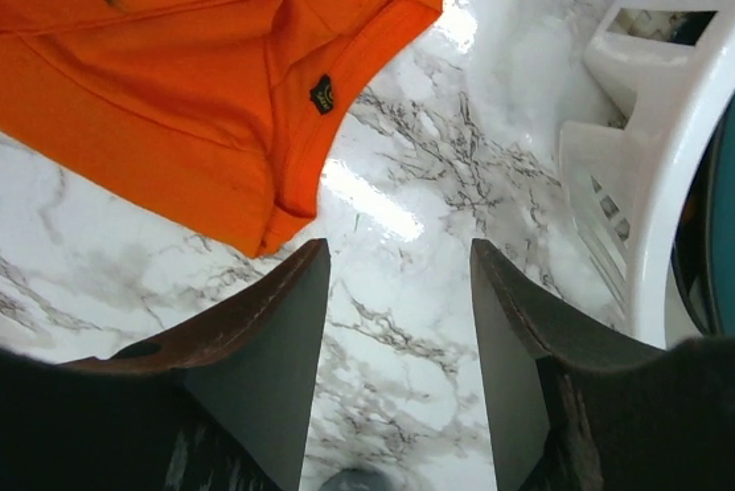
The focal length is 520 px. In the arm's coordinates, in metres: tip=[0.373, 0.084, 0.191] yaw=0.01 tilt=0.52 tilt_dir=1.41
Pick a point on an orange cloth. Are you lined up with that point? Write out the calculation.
Orange cloth: pixel (180, 1)
Where the gripper would land: (380, 114)
Error right in the image ~ -0.101 m
Error up in the image ~ 0.067 m
Image right, in the arm's axes = (cos(yaw), sin(yaw)) = (cos(0.01), sin(0.01)) = (1.000, 0.010)
Image up, in the arm's axes = (-sin(yaw), cos(yaw)) = (-0.010, 1.000)
Move = error right * image right + error up * image up = -0.101 * (1.000, 0.010) + 0.067 * (-0.010, 1.000) = (-0.102, 0.066) m
New position = tip + move = (0.373, 0.084) + (-0.102, 0.066) = (0.271, 0.150) m
Distance to move = sqrt((-0.102)**2 + 0.066**2) = 0.121 m
Lined up (within 0.02 m)? 0.121 >= 0.02, so no
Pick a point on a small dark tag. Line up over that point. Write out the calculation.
Small dark tag: pixel (320, 94)
Where the gripper would land: (380, 114)
Error right in the image ~ -0.034 m
Error up in the image ~ 0.015 m
Image right, in the arm's axes = (cos(yaw), sin(yaw)) = (cos(0.01), sin(0.01)) = (1.000, 0.010)
Image up, in the arm's axes = (-sin(yaw), cos(yaw)) = (-0.010, 1.000)
Move = error right * image right + error up * image up = -0.034 * (1.000, 0.010) + 0.015 * (-0.010, 1.000) = (-0.034, 0.015) m
New position = tip + move = (0.373, 0.084) + (-0.034, 0.015) = (0.339, 0.099) m
Distance to move = sqrt((-0.034)**2 + 0.015**2) = 0.037 m
Already lined up (within 0.02 m)? 0.037 >= 0.02, so no
